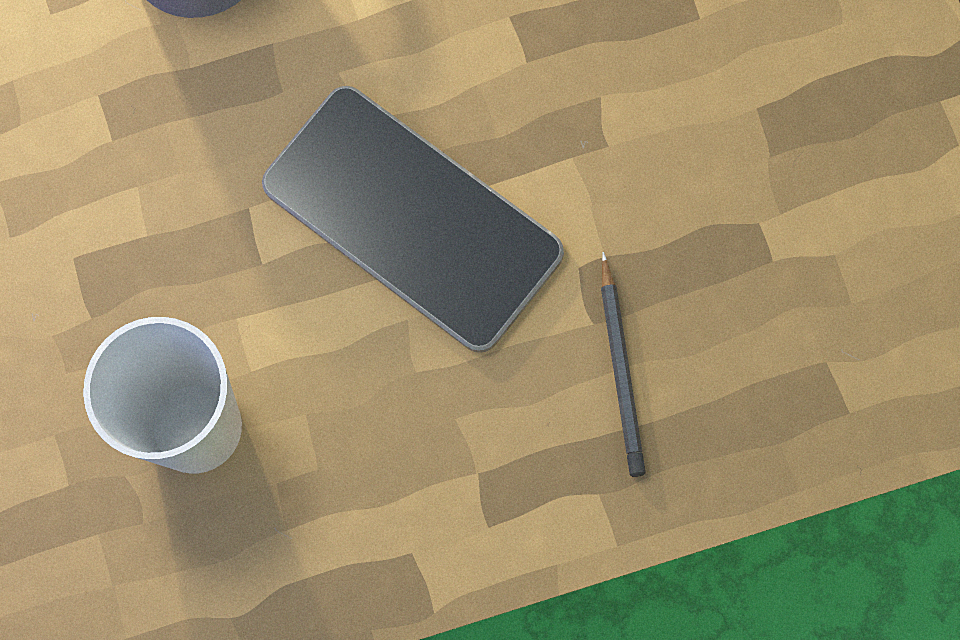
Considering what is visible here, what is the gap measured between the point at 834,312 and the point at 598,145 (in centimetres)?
15.0

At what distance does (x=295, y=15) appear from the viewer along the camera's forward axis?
47.42 inches

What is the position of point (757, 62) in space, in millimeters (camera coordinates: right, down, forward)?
(145, -135, 1179)

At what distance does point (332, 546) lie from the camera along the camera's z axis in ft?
3.72

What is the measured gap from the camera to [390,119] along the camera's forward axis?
1.18 meters

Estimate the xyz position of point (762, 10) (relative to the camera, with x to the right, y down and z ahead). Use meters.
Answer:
(0.149, -0.163, 1.186)

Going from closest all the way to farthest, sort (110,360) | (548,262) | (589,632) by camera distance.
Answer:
(110,360), (548,262), (589,632)

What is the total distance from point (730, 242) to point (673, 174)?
47 mm

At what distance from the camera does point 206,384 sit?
3.771 ft

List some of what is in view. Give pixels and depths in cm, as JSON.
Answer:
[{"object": "phone", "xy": [413, 218], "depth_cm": 116.4}]

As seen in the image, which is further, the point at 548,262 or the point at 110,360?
the point at 548,262

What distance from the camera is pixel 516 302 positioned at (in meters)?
1.15

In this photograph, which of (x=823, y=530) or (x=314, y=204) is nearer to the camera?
(x=314, y=204)

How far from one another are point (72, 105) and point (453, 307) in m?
0.24

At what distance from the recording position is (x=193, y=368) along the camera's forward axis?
1.13 metres

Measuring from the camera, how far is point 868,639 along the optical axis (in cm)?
178.3

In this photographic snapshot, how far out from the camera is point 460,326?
1.15 metres

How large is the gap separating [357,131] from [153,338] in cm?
16.9
